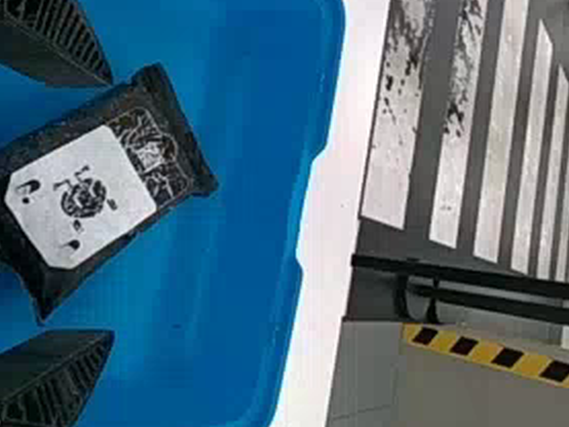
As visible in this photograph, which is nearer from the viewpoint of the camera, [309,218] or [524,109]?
[309,218]

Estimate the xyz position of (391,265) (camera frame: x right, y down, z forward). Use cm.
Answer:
(37.4, 18.3, 158.0)

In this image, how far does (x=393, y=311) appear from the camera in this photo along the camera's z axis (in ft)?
7.337

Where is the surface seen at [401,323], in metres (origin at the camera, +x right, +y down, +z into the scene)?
(0.591, 0.556, 2.283)

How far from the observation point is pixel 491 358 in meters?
2.009

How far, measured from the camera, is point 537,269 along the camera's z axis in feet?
14.441

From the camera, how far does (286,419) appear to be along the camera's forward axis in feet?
1.423

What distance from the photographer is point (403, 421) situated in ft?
7.167

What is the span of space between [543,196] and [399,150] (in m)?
2.923

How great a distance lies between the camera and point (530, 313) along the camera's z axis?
1.968m

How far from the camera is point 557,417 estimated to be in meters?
1.807

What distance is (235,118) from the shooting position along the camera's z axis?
34.8 centimetres

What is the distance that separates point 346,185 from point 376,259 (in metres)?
1.181

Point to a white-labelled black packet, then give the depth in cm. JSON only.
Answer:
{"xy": [83, 198], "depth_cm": 23.1}

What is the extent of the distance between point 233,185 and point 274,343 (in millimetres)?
121

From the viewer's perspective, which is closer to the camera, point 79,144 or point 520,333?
point 79,144

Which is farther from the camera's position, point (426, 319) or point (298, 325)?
point (426, 319)

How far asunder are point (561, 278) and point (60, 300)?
612.0 cm
